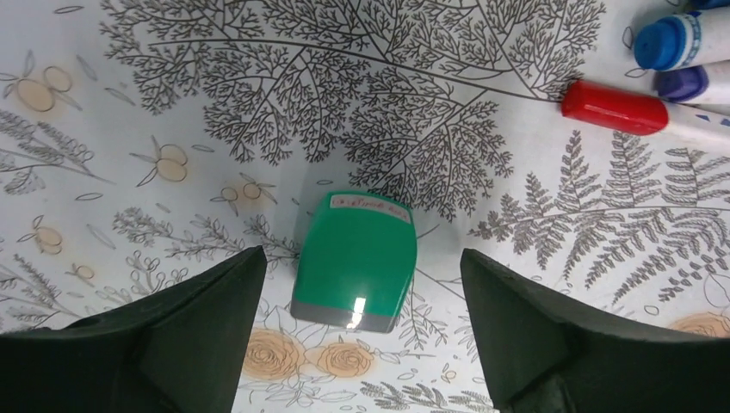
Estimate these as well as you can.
<question>Relative to the camera, is point (148, 125) nearer than point (551, 224)? Yes or no?</question>
<answer>Yes</answer>
<question>distance point (551, 224) and point (552, 33)</question>
<answer>2.9 in</answer>
<question>As seen in the photo, which lies farther from the camera: point (552, 33) or point (312, 202)?</question>
<answer>Point (312, 202)</answer>
<question>Can you tell how far point (364, 221) is from the camera?</question>
<answer>5.0 in</answer>
